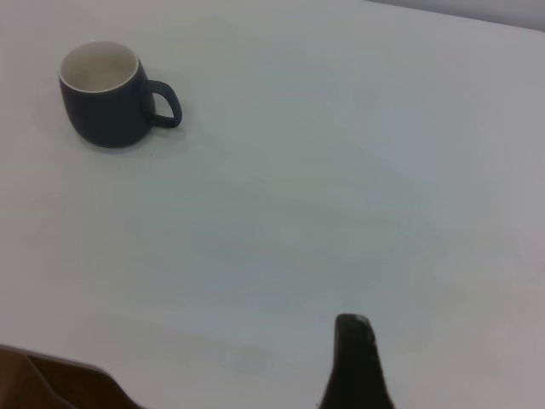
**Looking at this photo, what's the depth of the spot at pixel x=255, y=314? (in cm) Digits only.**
48.9

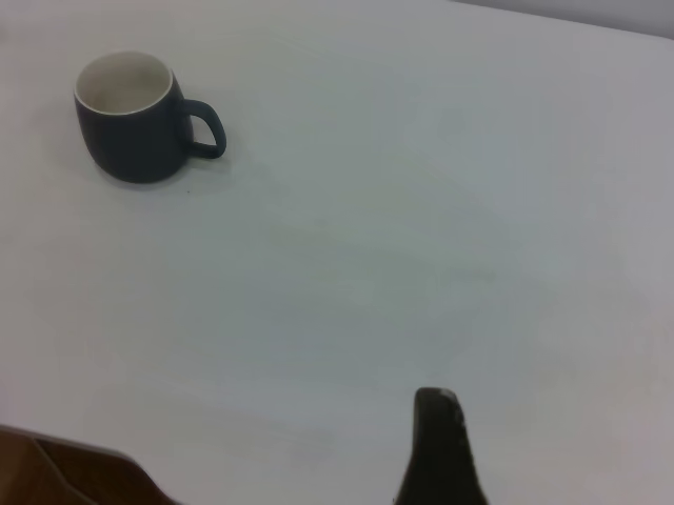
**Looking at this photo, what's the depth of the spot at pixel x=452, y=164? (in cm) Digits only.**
60.9

